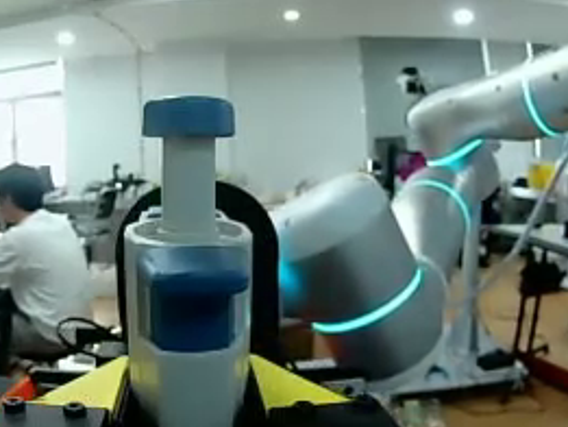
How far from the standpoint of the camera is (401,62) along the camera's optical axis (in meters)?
5.298

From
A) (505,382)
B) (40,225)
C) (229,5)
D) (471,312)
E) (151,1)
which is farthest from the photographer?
(229,5)

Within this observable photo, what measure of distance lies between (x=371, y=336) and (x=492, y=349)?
230.5 cm

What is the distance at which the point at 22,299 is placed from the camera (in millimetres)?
1668

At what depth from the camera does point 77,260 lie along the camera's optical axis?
1808mm

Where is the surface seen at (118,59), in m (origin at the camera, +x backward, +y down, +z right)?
(-4.992, -1.825, -1.909)

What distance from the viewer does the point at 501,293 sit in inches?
141.88

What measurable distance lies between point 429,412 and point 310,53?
432.1cm

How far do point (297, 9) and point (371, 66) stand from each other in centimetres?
152.8

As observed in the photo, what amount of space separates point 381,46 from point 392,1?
1.405 m

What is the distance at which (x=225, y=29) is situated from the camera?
4628mm

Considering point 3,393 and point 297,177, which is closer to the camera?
point 3,393

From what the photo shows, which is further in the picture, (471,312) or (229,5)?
(229,5)

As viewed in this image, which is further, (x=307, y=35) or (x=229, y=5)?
(x=307, y=35)

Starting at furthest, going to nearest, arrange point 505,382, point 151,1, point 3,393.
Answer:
point 151,1 > point 505,382 > point 3,393

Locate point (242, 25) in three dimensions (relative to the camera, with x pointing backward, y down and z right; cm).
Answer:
(-449.7, -194.2, -37.4)

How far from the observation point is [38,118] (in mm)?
4931

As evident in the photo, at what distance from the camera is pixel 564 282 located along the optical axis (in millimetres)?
3611

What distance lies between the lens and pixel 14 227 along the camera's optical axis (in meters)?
1.669

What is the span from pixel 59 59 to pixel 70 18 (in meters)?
1.485

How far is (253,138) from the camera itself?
525.8 centimetres

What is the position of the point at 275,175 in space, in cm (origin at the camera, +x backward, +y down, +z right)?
(-531.8, -43.5, -9.6)

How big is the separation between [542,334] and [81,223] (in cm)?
302.8
